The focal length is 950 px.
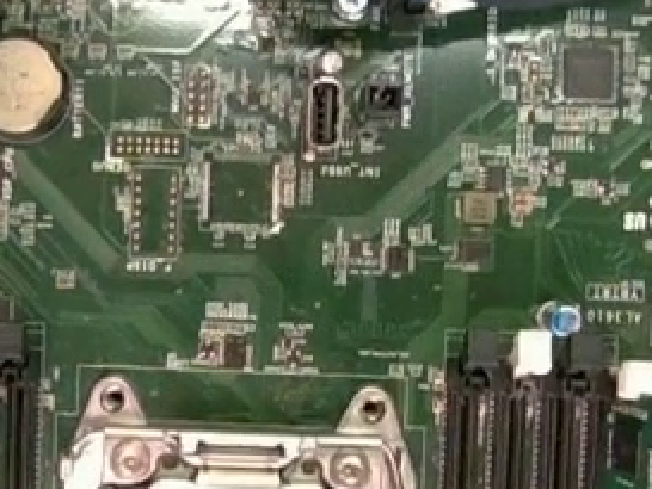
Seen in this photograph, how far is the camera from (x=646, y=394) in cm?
19.0

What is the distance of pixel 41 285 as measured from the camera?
0.200 metres

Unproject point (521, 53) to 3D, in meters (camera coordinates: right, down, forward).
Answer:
(0.041, -0.041, 0.213)

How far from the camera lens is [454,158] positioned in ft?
0.690

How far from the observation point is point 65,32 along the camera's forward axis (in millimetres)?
204

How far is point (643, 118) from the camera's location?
0.705 feet

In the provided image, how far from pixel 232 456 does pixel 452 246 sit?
0.213 ft

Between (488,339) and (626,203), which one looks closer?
(488,339)

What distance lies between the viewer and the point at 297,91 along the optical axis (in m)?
0.208

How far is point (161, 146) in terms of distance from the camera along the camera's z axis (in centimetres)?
20.4

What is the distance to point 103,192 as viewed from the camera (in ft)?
0.664

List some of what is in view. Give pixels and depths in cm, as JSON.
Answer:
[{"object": "cpu cover", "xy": [223, 468], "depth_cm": 19.6}]

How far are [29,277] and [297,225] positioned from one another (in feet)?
0.193

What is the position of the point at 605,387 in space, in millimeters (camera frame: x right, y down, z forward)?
(57, 30, 203)

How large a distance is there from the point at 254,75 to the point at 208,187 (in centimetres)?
2.6

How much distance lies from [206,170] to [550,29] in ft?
0.262
